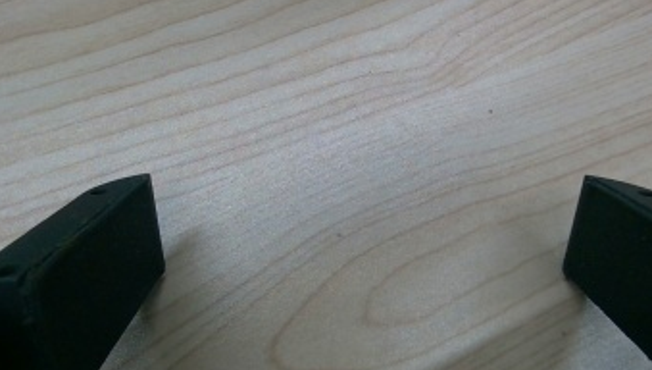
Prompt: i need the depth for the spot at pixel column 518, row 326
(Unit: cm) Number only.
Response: 10

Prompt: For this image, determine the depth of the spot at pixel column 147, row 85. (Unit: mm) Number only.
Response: 132

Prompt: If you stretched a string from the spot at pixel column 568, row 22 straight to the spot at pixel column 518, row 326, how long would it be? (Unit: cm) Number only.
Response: 11

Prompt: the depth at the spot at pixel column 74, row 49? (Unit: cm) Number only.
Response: 14

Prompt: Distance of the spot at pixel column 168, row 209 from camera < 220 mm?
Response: Yes

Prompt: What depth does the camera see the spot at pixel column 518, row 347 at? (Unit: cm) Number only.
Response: 10

